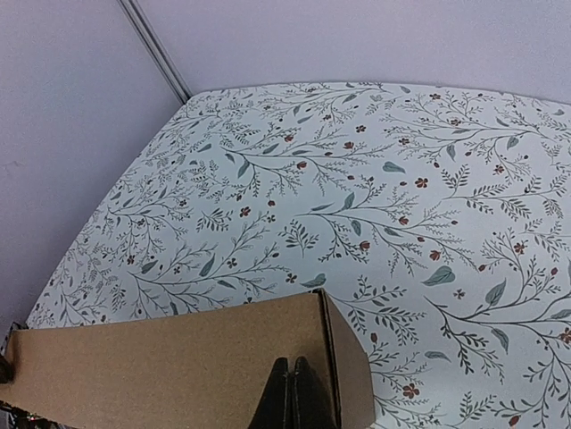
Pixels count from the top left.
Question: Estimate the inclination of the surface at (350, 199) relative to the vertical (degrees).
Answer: 90°

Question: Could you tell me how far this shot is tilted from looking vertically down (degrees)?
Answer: 42°

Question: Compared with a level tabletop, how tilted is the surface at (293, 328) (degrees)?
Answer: 2°

